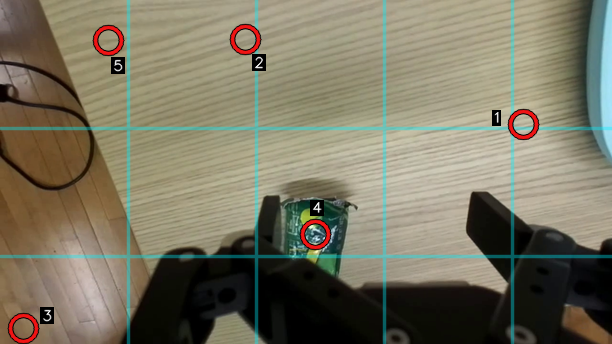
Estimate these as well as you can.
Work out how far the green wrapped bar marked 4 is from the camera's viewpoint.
22.0 centimetres.
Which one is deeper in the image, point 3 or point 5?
Point 3.
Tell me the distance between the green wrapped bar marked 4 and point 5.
18.4 centimetres.
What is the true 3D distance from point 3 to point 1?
146.3 centimetres.
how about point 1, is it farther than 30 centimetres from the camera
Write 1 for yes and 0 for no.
0
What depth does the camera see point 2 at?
22.7 centimetres.
